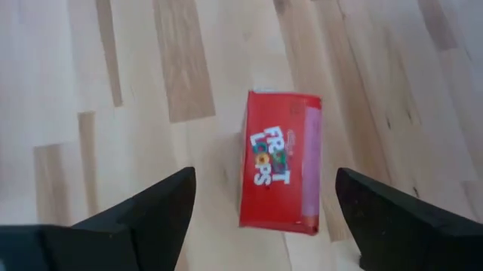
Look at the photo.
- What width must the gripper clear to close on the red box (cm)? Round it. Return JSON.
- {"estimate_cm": 4}
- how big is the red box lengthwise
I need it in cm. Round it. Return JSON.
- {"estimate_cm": 7}
